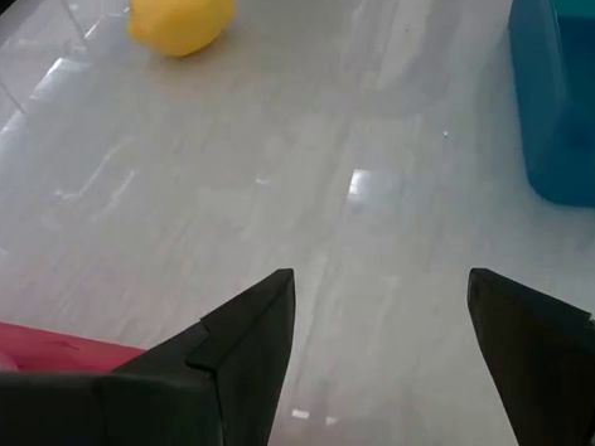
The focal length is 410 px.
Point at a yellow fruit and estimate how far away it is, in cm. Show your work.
Location: (178, 19)
Edges: (129, 24), (226, 24)
Span in pixels = 226 - 129 = 97 px
Real span: about 6.0 cm
Depth = focal length * real span / span in pixels = 410 * 6.0 / 97 = 25.4 cm
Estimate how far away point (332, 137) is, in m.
0.249
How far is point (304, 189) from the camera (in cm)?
23.1
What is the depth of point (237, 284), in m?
0.203
